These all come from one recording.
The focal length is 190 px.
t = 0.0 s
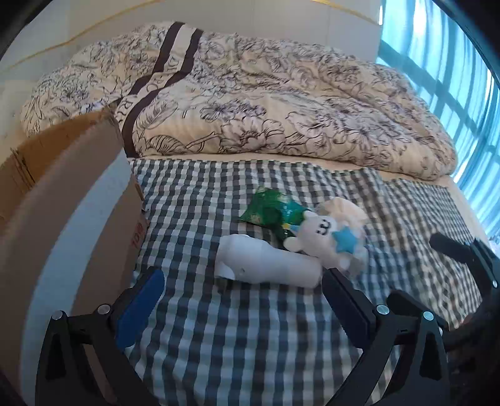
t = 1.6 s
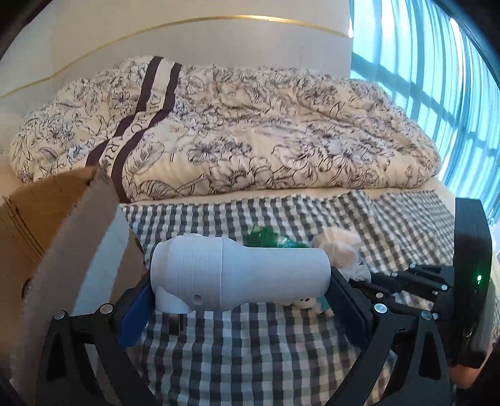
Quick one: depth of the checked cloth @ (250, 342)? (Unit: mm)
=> roughly 156 millimetres
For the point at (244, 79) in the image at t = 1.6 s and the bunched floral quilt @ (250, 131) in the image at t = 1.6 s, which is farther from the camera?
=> the point at (244, 79) in the image at t = 1.6 s
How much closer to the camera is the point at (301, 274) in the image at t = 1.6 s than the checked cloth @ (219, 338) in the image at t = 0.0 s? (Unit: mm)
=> 44 millimetres
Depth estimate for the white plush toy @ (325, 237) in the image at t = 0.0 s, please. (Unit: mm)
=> roughly 163 millimetres
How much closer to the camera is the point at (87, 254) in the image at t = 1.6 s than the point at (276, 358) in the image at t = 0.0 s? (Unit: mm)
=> 34 millimetres
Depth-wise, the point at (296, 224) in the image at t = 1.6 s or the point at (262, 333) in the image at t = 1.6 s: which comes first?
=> the point at (262, 333) in the image at t = 1.6 s
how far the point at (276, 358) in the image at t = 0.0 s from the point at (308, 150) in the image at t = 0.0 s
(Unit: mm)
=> roughly 309 millimetres
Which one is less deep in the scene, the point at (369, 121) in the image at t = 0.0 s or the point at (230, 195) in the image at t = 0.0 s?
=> the point at (230, 195) in the image at t = 0.0 s
